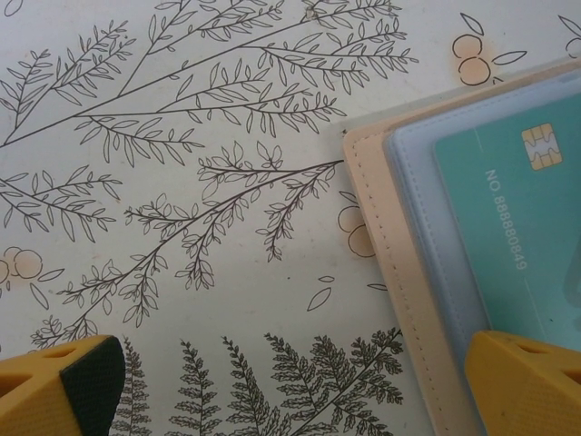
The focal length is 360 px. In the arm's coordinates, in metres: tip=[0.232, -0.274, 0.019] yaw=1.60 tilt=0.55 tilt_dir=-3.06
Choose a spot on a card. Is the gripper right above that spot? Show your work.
Card: at (517, 235)
Where the gripper would land: (295, 339)
Error right in the picture ≈ 0.061 m
Error up in the picture ≈ 0.029 m
Picture right, in the arm's axes = (cos(yaw), sin(yaw)) = (cos(1.60), sin(1.60)) = (-0.029, 1.000)
Picture up, in the arm's axes = (-sin(yaw), cos(yaw)) = (-1.000, -0.029)
Move = error right × picture right + error up × picture up = 0.061 × (-0.029, 1.000) + 0.029 × (-1.000, -0.029) = (-0.031, 0.060) m
Target = tip + move = (0.232, -0.274) + (-0.031, 0.060) = (0.201, -0.214) m
Length of the move = √((-0.031)² + 0.060²) = 0.068 m
Lined up (within 0.02 m)? 0.068 ≥ 0.02, so no
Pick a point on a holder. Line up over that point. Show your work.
Holder: at (408, 299)
Where the gripper would land: (295, 339)
Error right in the picture ≈ 0.033 m
Error up in the picture ≈ 0.011 m
Picture right, in the arm's axes = (cos(yaw), sin(yaw)) = (cos(1.60), sin(1.60)) = (-0.029, 1.000)
Picture up, in the arm's axes = (-sin(yaw), cos(yaw)) = (-1.000, -0.029)
Move = error right × picture right + error up × picture up = 0.033 × (-0.029, 1.000) + 0.011 × (-1.000, -0.029) = (-0.012, 0.033) m
Target = tip + move = (0.232, -0.274) + (-0.012, 0.033) = (0.220, -0.241) m
Length of the move = √((-0.012)² + 0.033²) = 0.035 m
Lined up before moving (within 0.02 m)? 0.035 ≥ 0.02, so no
